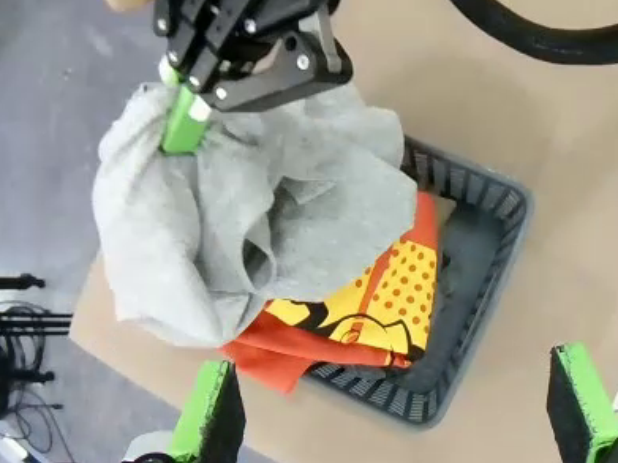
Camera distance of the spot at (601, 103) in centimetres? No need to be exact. about 55 cm
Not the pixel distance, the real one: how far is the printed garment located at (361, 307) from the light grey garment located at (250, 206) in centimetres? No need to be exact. about 18 cm
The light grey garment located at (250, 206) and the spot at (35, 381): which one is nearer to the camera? the light grey garment located at (250, 206)
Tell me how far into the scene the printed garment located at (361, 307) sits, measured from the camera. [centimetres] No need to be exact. about 44 cm
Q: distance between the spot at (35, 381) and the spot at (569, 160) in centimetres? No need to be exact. about 161 cm
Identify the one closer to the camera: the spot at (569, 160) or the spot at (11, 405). the spot at (569, 160)
